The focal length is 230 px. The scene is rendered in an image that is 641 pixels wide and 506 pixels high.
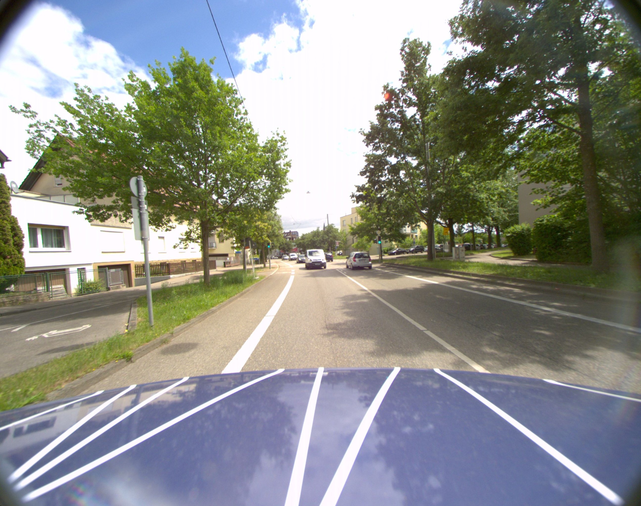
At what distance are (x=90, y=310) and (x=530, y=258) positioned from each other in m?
28.3

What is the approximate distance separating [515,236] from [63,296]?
32005mm

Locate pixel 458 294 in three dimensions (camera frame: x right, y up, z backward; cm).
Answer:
(498, -142, -817)

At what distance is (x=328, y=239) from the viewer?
176 ft

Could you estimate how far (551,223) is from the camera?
12.9m

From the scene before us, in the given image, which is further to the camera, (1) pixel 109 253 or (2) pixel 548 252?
(1) pixel 109 253

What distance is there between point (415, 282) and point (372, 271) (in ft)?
22.7

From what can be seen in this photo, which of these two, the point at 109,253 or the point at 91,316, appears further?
the point at 109,253

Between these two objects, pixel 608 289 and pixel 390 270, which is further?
pixel 390 270

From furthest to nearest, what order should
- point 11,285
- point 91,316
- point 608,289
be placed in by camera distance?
point 11,285 > point 91,316 > point 608,289

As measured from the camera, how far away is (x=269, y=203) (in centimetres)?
1310

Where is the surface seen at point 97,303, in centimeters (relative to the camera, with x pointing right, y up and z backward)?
(-1085, -231, -1091)

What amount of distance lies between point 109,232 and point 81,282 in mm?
4069

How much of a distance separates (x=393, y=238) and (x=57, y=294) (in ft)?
102

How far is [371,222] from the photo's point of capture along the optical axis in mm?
32800

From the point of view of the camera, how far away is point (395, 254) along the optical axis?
46949 millimetres

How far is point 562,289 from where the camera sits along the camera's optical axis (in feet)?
22.5

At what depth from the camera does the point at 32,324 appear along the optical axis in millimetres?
7422

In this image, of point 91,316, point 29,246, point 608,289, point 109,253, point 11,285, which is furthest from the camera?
point 109,253

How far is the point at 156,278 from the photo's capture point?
1933 cm

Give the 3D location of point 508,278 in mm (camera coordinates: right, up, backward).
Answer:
(7611, -928, -9182)

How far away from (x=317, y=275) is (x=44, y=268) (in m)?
16.3

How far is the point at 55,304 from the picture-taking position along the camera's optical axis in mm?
11173
